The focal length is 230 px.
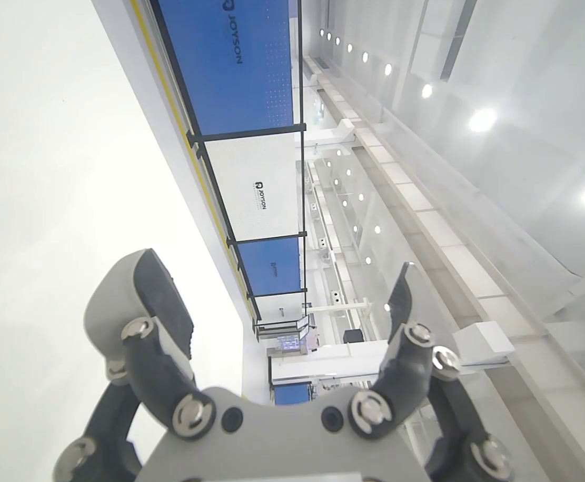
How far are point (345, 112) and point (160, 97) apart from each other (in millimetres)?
5212

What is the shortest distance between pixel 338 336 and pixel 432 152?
3652 mm

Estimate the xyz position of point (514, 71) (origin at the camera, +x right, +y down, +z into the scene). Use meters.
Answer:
(2.465, -1.896, 2.777)

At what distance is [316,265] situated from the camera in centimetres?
544.5

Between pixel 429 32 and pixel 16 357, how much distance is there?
5.240 m

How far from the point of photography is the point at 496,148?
124.04 inches

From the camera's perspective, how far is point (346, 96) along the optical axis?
20.043 ft

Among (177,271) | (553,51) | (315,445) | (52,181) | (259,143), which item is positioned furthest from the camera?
(553,51)

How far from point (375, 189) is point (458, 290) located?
2372 mm

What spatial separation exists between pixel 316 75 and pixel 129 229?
7.774 m

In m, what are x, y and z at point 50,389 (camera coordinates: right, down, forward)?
(-0.191, 0.117, 0.174)

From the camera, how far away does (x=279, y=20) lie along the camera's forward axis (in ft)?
3.980

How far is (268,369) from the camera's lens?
330.9 centimetres

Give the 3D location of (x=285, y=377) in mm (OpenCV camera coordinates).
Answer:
(-114, 1855, 3176)

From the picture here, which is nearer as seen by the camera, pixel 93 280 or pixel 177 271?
pixel 93 280

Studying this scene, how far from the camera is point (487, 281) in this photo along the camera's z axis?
138.68 inches

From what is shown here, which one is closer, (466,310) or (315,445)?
(315,445)

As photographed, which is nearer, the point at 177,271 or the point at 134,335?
the point at 134,335

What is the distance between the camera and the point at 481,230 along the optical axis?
3608 millimetres

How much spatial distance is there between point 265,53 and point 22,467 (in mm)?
1626

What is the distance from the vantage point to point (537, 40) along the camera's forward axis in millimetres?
2534

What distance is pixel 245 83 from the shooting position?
1345 millimetres

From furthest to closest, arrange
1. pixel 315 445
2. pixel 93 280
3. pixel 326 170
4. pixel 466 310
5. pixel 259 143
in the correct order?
pixel 326 170
pixel 466 310
pixel 259 143
pixel 93 280
pixel 315 445
